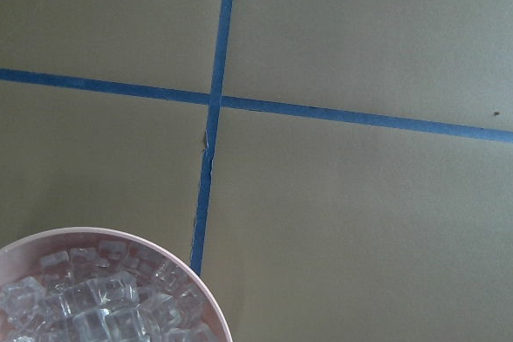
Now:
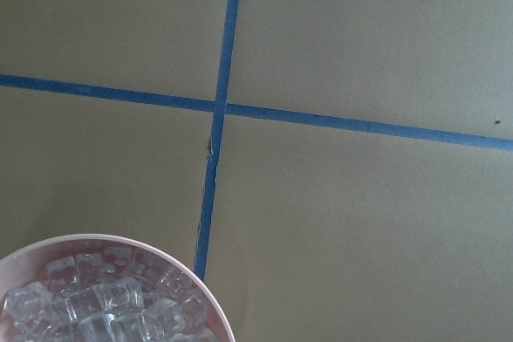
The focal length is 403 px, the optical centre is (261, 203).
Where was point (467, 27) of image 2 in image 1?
[465, 17]
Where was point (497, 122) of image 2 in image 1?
[496, 114]
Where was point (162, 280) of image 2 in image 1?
[157, 274]
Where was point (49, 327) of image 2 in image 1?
[43, 322]
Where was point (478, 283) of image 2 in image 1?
[477, 277]
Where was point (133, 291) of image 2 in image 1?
[128, 286]
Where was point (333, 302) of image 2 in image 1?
[331, 296]
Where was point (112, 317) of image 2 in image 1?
[106, 311]
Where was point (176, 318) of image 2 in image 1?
[172, 312]
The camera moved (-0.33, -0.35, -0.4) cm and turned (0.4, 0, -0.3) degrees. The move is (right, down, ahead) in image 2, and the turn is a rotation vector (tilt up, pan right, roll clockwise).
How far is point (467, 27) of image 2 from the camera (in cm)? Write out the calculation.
Same point in image 1: (465, 17)
Lens distortion: small
Corrected for the turn = (465, 17) rotated by (-0.4, 0, 0.3) degrees = (465, 21)
Disparity in y = 21 - 27 = -6 px, too small to triangulate
Estimated depth ≈ 38.0 cm
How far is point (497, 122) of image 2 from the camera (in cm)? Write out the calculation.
Same point in image 1: (496, 114)
Lens distortion: small
Corrected for the turn = (496, 114) rotated by (-0.4, 0, 0.3) degrees = (496, 118)
Disparity in y = 118 - 122 = -4 px, too small to triangulate
Estimated depth ≈ 38.2 cm
